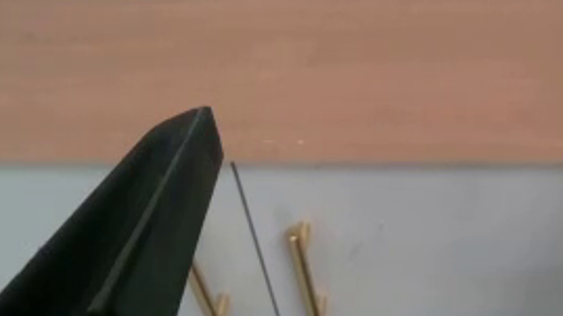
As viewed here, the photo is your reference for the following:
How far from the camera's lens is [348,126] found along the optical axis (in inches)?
16.58

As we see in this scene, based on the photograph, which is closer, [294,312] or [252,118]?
[252,118]

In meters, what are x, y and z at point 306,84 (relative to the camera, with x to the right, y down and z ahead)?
(0.017, -0.049, 0.456)

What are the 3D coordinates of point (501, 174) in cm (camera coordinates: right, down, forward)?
(13.6, 1.0, 40.9)

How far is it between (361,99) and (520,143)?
0.106 metres

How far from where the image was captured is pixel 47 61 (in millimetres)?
519

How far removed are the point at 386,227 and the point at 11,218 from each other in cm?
25.1

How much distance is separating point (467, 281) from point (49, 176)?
0.299 metres

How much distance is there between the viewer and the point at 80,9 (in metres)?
0.567

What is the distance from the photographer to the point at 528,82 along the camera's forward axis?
0.427m

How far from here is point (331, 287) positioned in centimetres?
53.3

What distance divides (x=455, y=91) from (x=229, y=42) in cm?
17.0

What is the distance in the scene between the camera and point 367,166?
0.420 m

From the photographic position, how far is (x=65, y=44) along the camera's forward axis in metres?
0.532

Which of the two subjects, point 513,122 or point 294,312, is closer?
point 513,122

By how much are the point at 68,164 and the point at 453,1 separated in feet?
0.962

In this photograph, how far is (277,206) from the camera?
46.2 cm

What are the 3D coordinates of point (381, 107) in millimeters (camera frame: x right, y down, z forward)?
(64, -32, 430)

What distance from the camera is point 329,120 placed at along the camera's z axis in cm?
42.7

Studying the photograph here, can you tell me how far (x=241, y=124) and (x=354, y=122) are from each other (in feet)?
0.230
